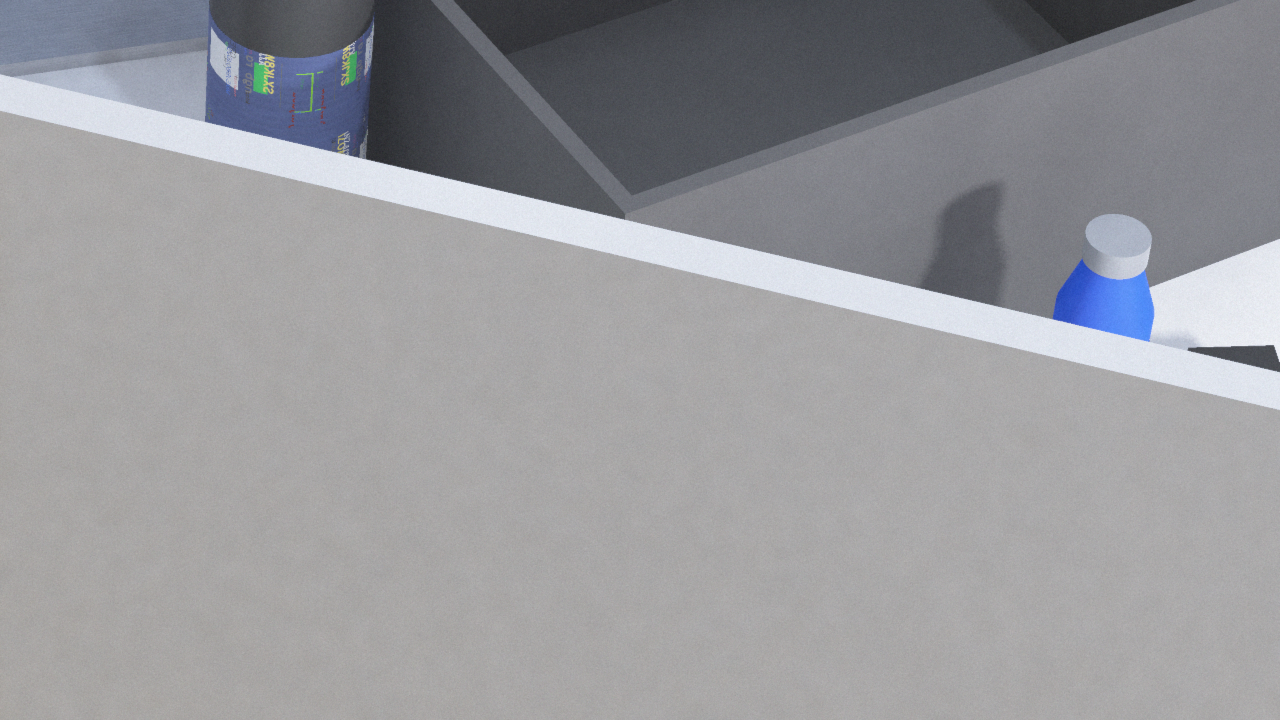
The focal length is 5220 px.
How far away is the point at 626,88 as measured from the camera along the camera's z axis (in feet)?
8.574

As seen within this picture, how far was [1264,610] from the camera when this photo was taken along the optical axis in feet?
6.363

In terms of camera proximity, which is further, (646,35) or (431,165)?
(646,35)

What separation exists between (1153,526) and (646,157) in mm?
693

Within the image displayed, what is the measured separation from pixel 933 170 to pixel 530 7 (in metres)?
0.309

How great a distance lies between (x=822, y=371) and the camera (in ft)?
6.298

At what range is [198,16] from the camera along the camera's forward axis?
2619 mm

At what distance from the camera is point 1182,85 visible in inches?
96.44

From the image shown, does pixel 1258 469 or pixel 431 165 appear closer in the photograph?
pixel 1258 469

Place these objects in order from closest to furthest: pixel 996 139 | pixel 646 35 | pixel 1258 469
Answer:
pixel 1258 469, pixel 996 139, pixel 646 35

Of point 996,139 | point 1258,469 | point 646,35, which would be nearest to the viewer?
point 1258,469

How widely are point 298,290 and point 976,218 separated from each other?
0.547 m

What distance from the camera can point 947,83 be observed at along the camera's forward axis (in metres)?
2.637

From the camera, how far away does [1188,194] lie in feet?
8.224

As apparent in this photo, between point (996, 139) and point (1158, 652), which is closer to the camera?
point (1158, 652)

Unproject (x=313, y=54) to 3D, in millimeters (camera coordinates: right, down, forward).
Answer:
(-149, -139, 2377)

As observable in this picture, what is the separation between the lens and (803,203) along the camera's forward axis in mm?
2348

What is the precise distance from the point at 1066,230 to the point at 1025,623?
0.524 meters

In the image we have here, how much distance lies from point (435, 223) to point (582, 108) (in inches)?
26.89

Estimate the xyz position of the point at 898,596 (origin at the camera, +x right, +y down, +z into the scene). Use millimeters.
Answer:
(98, 90, 1983)

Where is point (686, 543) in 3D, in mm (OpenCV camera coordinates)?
(18, 70, 1993)

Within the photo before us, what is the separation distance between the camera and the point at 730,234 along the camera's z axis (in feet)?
7.653

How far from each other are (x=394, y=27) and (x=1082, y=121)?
1.058 ft
